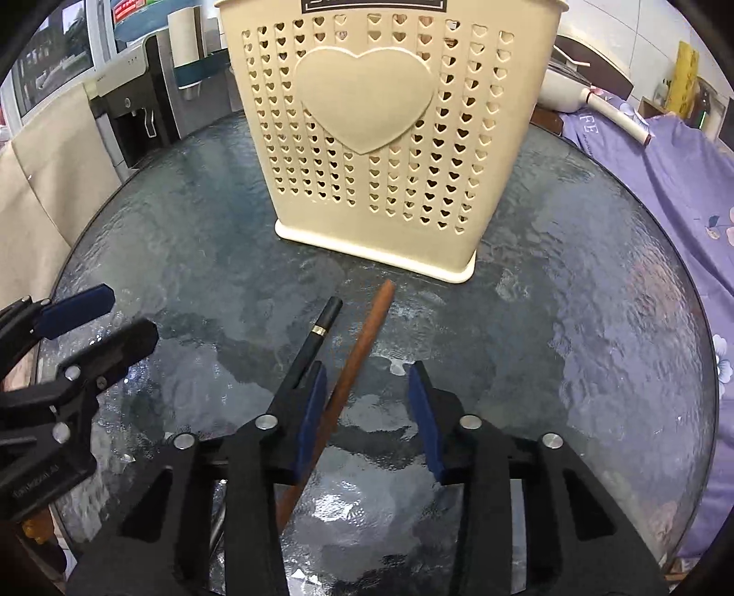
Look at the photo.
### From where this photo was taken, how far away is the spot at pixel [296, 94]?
9.9 centimetres

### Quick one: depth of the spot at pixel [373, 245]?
16.8 centimetres

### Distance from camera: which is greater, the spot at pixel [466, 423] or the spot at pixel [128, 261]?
The spot at pixel [128, 261]

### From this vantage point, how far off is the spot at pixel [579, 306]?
15.5 centimetres

